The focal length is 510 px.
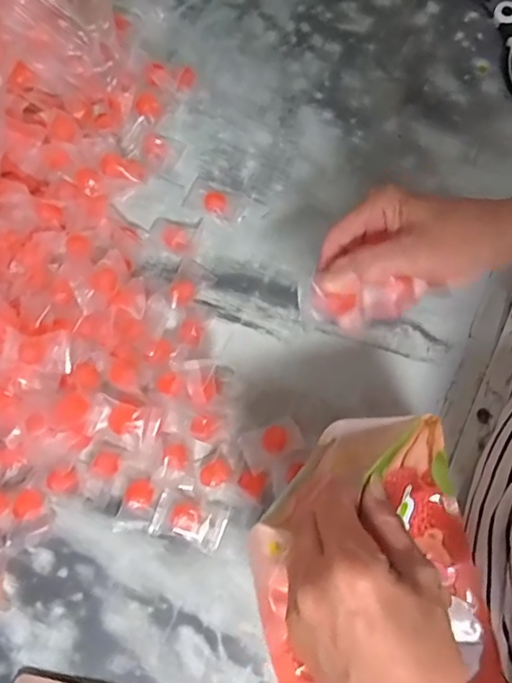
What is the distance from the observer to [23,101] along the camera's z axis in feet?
1.50

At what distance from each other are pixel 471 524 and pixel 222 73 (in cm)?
45.3

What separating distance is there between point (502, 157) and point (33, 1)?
0.41 meters

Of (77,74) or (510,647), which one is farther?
(77,74)

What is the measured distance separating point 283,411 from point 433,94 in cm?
33.1

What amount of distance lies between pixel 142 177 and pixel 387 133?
0.23 meters

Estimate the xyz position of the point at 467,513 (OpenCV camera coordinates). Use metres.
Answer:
(0.153, 0.123, 0.351)

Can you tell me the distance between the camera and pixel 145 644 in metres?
0.40

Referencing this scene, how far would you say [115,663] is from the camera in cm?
39.6

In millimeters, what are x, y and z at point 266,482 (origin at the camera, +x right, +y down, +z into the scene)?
(11, 107, 399)

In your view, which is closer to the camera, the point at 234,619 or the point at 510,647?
the point at 510,647

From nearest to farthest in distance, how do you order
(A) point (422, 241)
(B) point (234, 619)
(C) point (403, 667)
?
(C) point (403, 667) → (A) point (422, 241) → (B) point (234, 619)

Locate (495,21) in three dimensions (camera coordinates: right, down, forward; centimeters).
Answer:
(23.5, -31.4, 45.8)

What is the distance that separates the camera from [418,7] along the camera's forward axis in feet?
1.58

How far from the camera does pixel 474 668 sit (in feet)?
1.10

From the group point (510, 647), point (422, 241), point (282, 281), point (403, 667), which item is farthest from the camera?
point (282, 281)

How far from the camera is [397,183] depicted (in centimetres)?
44.9

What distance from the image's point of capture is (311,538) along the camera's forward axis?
0.25m

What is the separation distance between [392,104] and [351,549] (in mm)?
403

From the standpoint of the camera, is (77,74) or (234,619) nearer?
(234,619)

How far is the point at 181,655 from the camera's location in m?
0.39

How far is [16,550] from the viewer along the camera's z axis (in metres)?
0.41

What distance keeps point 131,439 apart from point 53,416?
0.193 feet
